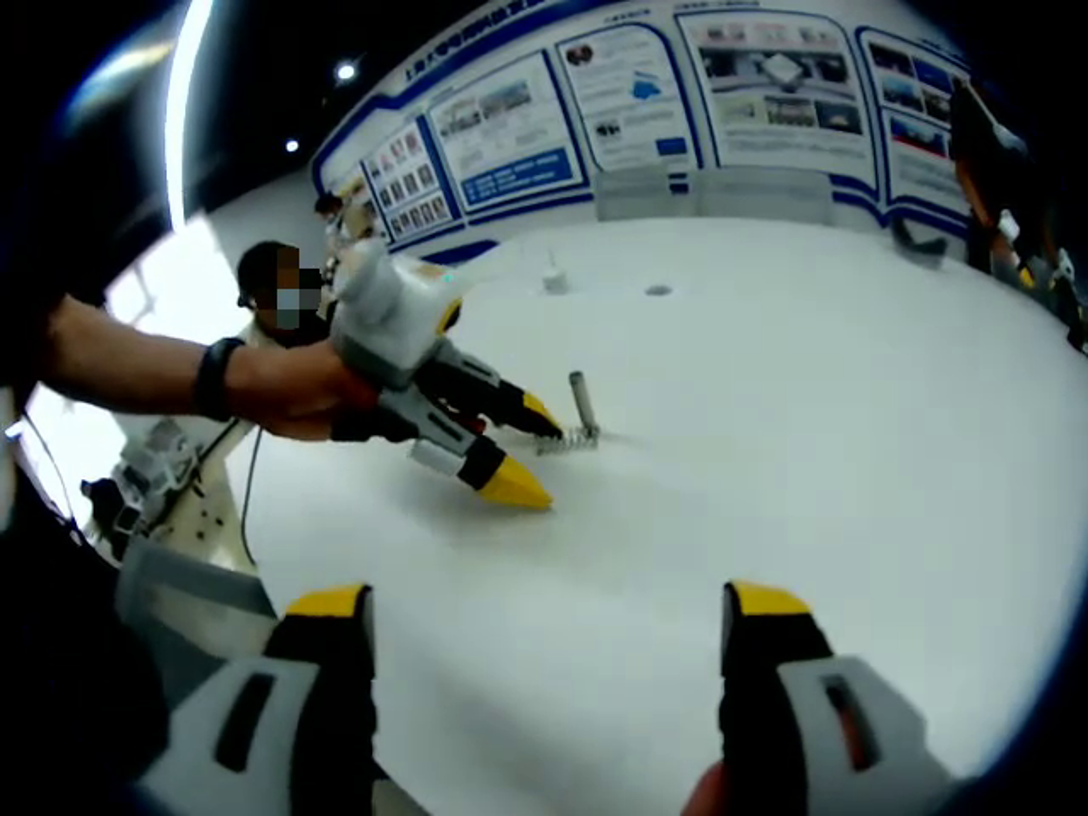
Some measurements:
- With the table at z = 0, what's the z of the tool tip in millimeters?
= 75
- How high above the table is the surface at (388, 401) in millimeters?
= 112
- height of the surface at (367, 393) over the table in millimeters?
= 120
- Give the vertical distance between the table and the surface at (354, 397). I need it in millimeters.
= 121
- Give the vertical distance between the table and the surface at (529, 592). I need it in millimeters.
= 0
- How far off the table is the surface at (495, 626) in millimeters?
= 0
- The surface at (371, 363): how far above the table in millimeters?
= 135
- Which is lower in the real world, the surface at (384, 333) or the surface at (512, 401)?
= surface at (512, 401)
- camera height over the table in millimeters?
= 199
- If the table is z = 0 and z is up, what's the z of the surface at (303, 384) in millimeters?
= 142
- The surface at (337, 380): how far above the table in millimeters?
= 134
